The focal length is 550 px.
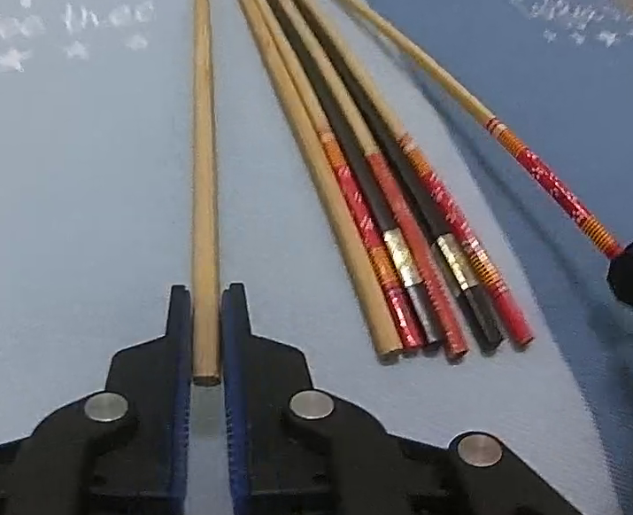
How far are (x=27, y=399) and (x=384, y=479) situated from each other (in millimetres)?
104

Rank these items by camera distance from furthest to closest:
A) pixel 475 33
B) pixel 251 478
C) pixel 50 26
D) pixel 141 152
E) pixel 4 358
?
pixel 475 33 → pixel 50 26 → pixel 141 152 → pixel 4 358 → pixel 251 478

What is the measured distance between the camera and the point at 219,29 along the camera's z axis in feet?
0.740

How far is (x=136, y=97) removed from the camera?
0.194m

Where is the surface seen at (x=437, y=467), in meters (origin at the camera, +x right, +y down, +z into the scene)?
(0.019, 0.031, 0.075)

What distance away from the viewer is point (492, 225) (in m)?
0.190

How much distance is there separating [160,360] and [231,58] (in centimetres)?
16.1

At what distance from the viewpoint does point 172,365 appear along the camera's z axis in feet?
0.297

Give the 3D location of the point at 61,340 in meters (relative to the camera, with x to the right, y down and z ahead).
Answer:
(-0.069, 0.025, 0.138)

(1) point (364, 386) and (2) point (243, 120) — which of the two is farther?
(2) point (243, 120)

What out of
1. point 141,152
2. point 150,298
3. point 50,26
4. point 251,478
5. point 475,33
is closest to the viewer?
point 251,478

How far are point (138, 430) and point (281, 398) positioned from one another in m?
0.023

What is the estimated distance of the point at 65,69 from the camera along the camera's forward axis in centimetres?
19.6

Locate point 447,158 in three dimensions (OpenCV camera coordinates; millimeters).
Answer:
(51, -36, 204)

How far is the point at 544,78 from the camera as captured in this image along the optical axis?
9.83 inches

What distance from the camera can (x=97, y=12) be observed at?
0.719ft

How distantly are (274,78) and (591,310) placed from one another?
15.1 centimetres

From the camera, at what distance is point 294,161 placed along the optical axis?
0.620 feet

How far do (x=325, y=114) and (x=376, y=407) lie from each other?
0.111 meters

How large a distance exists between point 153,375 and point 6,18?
214 mm

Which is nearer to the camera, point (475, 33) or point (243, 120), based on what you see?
point (243, 120)

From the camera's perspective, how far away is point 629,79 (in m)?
0.269

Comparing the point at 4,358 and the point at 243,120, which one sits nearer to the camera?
the point at 4,358
